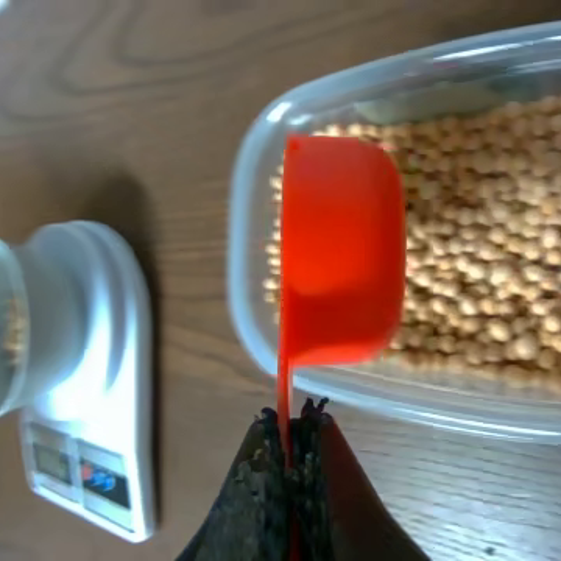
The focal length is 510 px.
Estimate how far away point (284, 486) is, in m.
0.073
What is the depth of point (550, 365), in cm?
15.5
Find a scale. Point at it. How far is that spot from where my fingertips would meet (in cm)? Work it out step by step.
Where the fingertips would meet: at (277, 463), depth ≈ 9.5 cm
Scale: at (88, 419), depth ≈ 36.1 cm
Ahead = object depth − fingertip depth = 36.1 − 9.5 = 26.6 cm
Right of the fingertips ≈ -13.7 cm
Down from the fingertips ≈ 6.7 cm
Distance = √(ahead² + right² + down²) = √(26.6² + (-13.7)² + 6.7²) = 30.7 cm
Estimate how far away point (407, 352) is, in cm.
18.5
